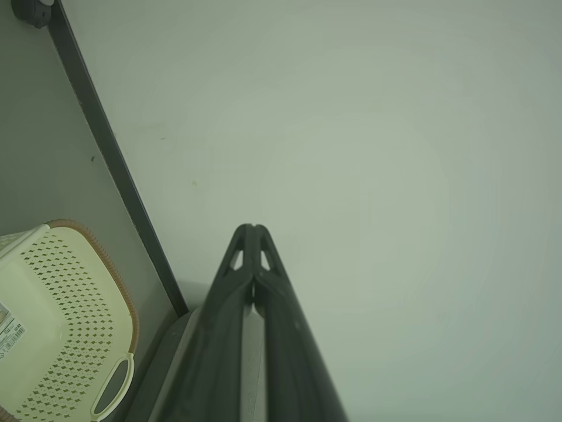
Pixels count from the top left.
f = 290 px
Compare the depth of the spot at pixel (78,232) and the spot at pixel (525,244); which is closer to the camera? Of the spot at pixel (78,232) and the spot at pixel (525,244), the lower depth value goes to the spot at pixel (78,232).
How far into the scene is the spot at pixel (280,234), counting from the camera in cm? The depth of the spot at pixel (280,234) is 74.9 centimetres.
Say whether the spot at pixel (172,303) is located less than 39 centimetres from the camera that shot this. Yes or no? no
